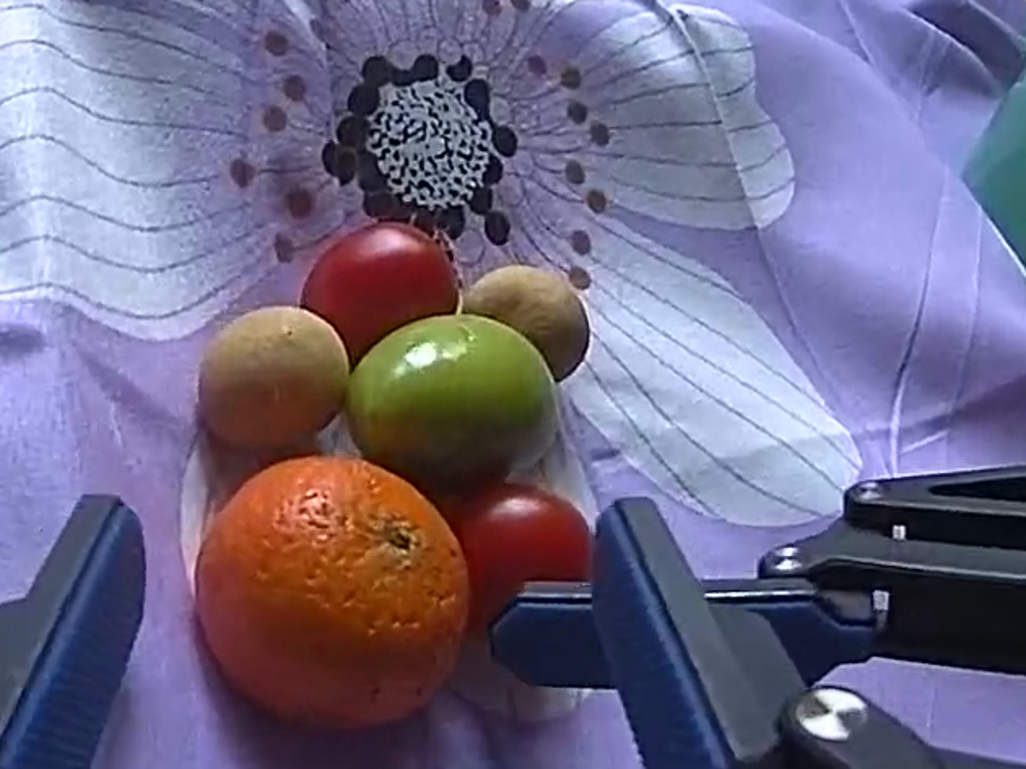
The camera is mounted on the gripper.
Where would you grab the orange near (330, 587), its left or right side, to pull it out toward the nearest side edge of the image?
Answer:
left
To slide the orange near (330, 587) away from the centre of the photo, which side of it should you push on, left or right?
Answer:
right
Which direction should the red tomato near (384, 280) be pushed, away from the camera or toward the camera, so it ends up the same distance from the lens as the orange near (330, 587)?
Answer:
toward the camera
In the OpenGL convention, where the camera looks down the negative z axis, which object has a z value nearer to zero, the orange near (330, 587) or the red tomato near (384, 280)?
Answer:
the orange
